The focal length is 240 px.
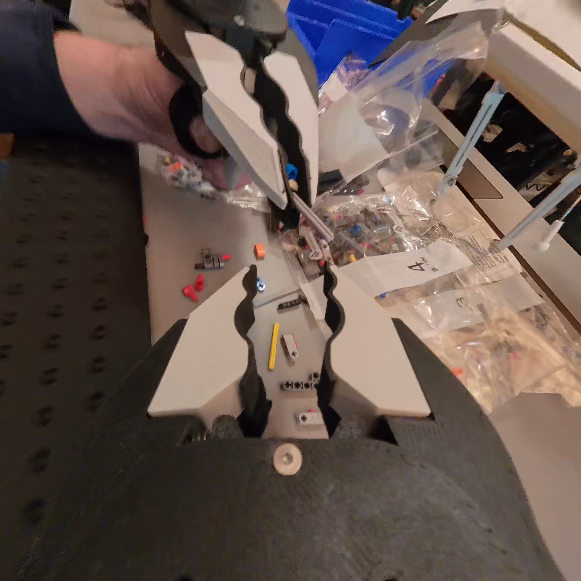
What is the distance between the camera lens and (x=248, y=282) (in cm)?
11.9

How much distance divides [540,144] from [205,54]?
2155mm

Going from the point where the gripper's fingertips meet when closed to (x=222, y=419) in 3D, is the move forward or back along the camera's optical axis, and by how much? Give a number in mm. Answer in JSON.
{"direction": "back", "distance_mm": 93}

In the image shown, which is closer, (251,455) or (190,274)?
(251,455)

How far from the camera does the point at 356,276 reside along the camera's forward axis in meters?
0.23

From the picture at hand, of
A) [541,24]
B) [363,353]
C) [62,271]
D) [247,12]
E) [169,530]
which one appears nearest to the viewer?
[169,530]

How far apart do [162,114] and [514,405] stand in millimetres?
405

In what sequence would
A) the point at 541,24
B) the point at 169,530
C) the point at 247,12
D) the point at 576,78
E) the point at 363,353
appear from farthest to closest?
the point at 541,24
the point at 576,78
the point at 247,12
the point at 363,353
the point at 169,530

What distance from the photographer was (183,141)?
0.15 m

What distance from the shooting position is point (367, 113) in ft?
0.68

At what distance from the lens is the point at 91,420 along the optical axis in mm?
138

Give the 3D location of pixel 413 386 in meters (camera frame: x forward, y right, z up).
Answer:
(0.068, 0.035, -0.027)

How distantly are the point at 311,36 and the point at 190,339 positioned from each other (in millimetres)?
751

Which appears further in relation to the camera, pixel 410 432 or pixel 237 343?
pixel 237 343

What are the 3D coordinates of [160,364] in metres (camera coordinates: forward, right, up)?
(0.074, -0.039, -0.022)

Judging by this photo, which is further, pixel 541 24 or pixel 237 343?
pixel 541 24

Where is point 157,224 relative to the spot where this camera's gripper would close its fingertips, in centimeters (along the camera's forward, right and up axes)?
(8.7, -13.1, 5.0)

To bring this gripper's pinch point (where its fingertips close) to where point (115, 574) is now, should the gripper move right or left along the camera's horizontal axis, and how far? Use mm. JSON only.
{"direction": "left", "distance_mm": 27}

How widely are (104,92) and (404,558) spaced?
29.1cm

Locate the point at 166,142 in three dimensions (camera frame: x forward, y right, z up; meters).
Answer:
(0.209, -0.106, 0.127)

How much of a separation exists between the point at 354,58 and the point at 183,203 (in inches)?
16.80

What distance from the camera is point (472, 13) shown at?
30.4 cm

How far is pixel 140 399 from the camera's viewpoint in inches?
2.53

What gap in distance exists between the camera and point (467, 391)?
68 mm

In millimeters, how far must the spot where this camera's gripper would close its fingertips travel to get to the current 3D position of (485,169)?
602

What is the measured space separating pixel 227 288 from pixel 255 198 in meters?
0.21

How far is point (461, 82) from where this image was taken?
200.1 cm
